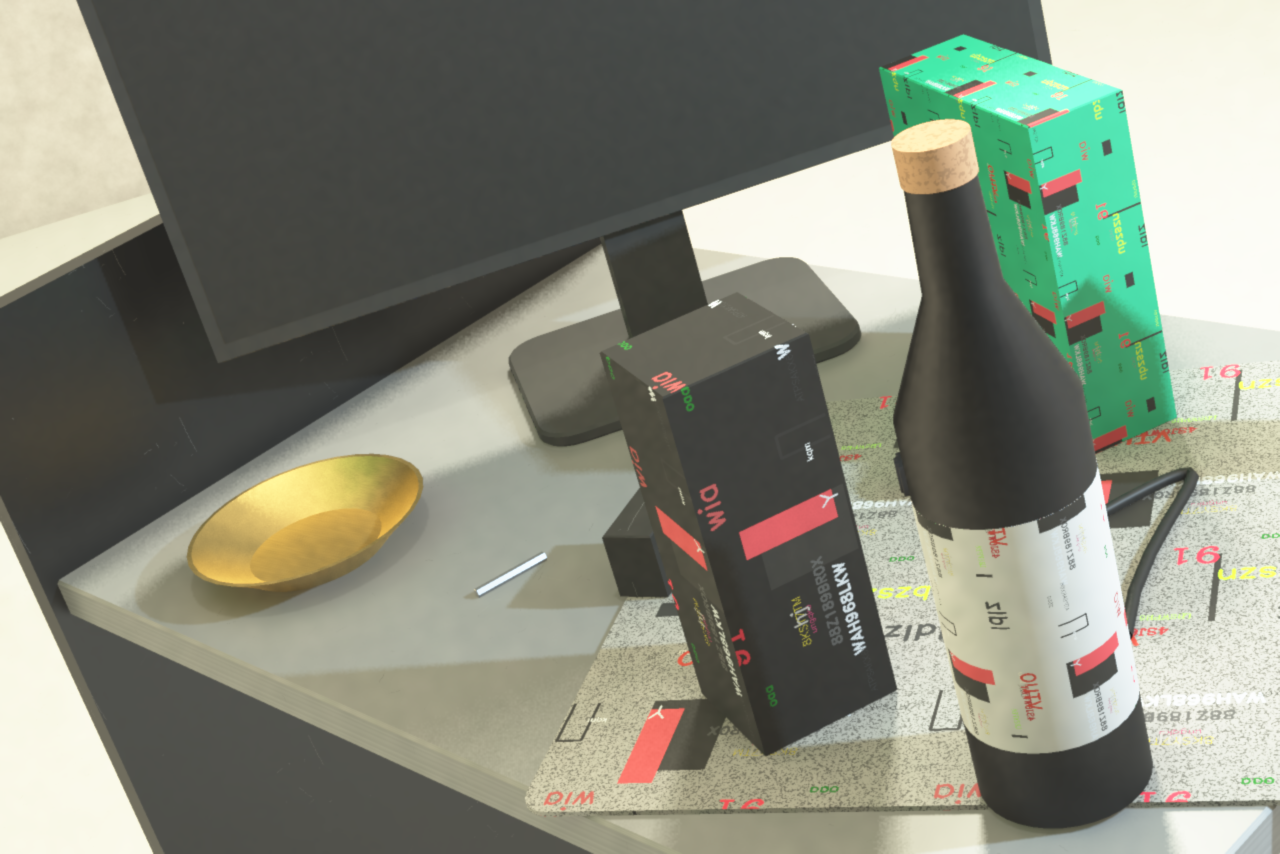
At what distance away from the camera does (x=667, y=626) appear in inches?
43.63

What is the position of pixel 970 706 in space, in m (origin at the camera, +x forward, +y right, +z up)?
(0.881, 0.139, -0.117)

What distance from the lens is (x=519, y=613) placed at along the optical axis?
1.166m

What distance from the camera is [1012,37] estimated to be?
1370 mm

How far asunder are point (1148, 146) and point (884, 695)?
244.4cm

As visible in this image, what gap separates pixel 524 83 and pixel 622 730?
1.519 feet

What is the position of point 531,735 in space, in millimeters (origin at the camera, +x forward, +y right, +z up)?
(1056, -55, -155)

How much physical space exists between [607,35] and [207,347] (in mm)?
342

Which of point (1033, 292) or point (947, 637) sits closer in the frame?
point (947, 637)

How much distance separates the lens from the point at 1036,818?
88.8cm

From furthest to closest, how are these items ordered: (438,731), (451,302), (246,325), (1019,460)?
(451,302) → (246,325) → (438,731) → (1019,460)

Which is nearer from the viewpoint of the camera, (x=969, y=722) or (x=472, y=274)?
(x=969, y=722)

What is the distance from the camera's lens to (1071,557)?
32.70 inches

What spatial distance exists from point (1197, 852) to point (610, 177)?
64.4cm

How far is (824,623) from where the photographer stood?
97.3 centimetres

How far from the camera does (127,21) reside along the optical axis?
4.092ft

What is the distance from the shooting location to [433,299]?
1526 mm
